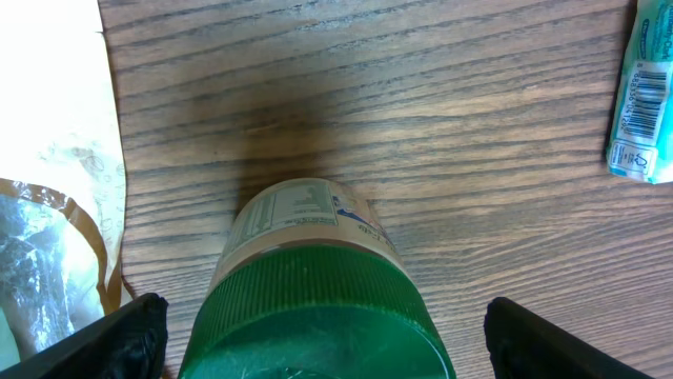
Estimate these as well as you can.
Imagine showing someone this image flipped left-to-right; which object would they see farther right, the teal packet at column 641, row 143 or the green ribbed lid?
the green ribbed lid

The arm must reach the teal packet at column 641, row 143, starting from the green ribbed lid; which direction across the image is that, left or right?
right

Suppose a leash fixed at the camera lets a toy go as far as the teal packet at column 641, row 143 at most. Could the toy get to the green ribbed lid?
yes

